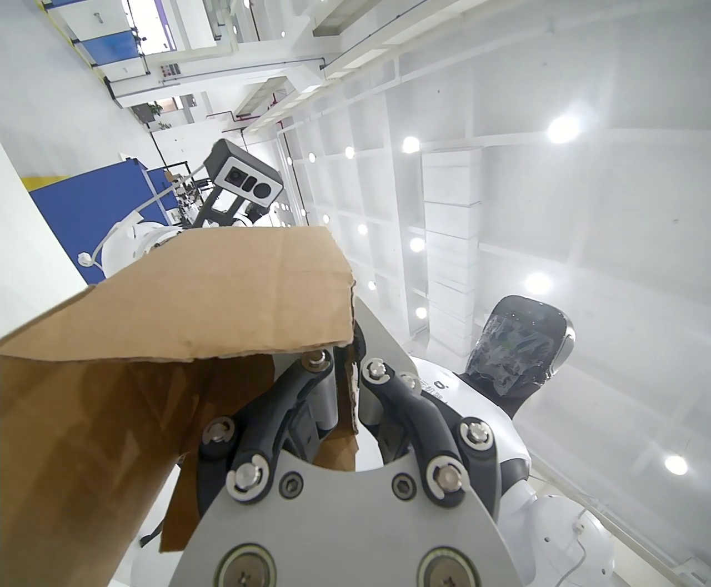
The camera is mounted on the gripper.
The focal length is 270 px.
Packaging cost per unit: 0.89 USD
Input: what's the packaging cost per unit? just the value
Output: 0.89 USD
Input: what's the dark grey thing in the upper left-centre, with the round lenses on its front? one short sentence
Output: It's a camera or sensor unit on a dark mount.
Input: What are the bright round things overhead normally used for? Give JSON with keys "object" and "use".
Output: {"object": "ceiling lights", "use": "lighting up the room"}
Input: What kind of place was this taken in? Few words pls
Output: Large white indoor hall or workspace
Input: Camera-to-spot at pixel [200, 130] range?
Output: 6.29 meters
